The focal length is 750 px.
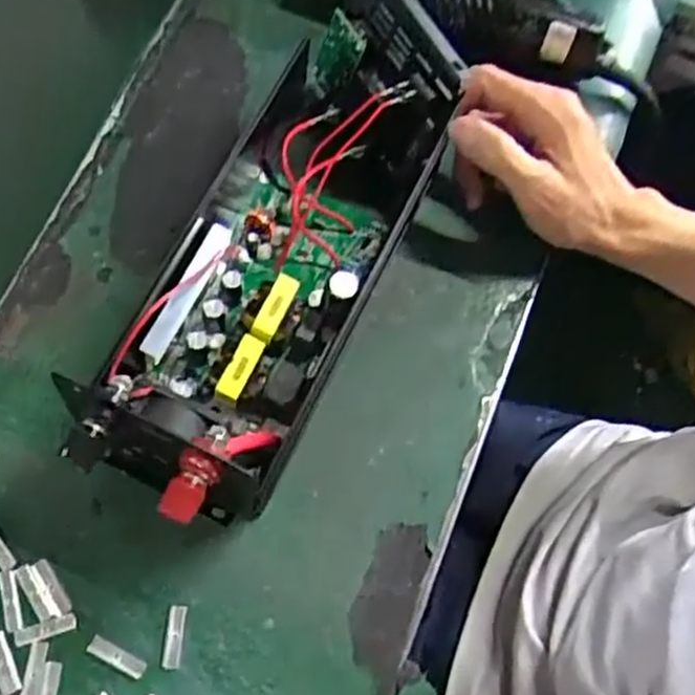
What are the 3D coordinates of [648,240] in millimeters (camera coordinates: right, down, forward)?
(169, -60, 438)

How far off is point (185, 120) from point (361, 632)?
0.32 meters

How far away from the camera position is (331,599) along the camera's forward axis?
0.39m

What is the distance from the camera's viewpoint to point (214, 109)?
0.49 meters

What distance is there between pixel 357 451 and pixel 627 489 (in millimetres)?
196

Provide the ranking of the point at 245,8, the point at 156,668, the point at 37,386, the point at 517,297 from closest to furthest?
the point at 156,668
the point at 37,386
the point at 517,297
the point at 245,8

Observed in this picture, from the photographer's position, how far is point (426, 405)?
0.43 meters

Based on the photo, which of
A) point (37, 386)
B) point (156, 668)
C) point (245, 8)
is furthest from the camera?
point (245, 8)

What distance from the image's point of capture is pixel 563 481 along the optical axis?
0.52 meters

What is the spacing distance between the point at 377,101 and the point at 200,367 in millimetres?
170

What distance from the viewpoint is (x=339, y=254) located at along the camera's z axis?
1.447ft

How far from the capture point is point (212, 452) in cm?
31.3

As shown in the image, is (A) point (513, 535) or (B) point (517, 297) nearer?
(B) point (517, 297)

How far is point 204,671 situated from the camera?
37.0 centimetres

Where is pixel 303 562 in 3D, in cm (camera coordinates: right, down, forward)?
(-2.3, 11.3, 39.1)

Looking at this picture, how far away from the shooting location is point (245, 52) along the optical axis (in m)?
0.50

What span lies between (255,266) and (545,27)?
22.8 centimetres

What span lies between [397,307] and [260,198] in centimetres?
10.5

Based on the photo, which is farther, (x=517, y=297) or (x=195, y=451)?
(x=517, y=297)

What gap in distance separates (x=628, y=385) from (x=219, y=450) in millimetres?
1037

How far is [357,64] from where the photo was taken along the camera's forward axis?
1.418 ft

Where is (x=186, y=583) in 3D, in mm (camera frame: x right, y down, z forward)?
(-84, 123, 382)

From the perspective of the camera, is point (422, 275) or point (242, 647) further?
point (422, 275)
